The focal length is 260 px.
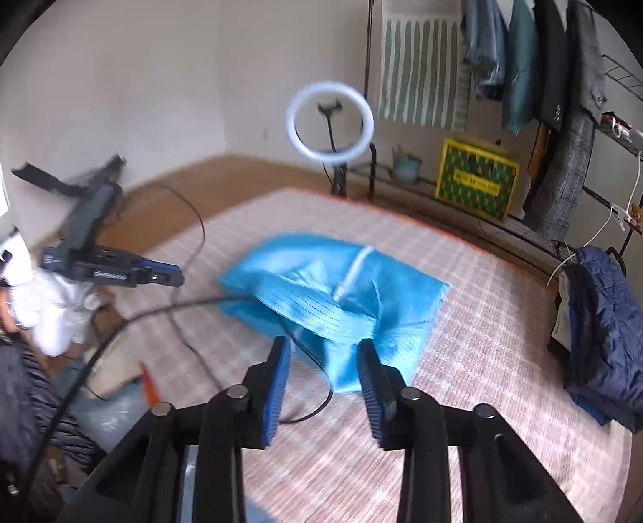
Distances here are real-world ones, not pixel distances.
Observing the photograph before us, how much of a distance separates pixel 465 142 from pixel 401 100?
34.9 centimetres

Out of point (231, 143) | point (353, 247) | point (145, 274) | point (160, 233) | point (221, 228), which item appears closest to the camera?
point (145, 274)

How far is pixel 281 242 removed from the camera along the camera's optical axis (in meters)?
0.430

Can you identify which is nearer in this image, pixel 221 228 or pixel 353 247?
pixel 353 247

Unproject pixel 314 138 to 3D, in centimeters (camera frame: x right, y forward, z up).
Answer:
(-5.2, 184.0, 95.2)

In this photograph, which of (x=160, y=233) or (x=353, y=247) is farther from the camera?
(x=160, y=233)

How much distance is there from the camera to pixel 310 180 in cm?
183.6

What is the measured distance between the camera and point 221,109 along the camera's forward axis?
2.343 metres

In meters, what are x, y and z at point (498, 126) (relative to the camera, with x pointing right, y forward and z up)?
(0.803, 0.853, 0.632)

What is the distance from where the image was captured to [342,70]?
1.401 meters

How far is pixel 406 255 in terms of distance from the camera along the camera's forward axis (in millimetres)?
515

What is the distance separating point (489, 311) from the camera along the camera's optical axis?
0.385 m

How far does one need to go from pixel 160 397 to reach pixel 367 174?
1.263 meters

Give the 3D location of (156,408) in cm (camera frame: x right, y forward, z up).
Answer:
(-5.6, 6.3, -4.8)

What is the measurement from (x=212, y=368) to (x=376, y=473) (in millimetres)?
242

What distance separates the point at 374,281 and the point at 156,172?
2.643 m

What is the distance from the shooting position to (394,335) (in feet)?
0.960

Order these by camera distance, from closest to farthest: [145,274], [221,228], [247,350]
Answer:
[145,274], [247,350], [221,228]

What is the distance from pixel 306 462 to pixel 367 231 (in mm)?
490

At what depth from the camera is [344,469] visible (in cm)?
20.3

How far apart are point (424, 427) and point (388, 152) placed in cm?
138.4

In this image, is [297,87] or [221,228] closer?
[221,228]

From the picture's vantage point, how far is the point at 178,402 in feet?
0.846
